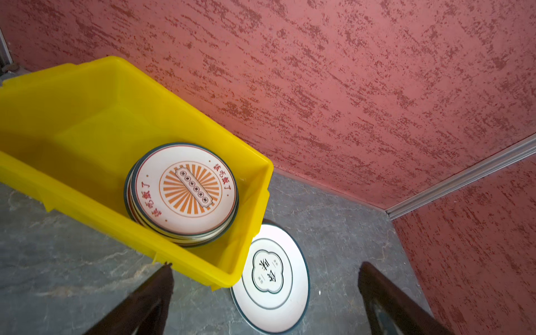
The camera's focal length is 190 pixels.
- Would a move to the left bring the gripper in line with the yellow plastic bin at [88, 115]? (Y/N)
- Y
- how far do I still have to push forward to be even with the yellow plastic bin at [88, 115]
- 29.9 cm
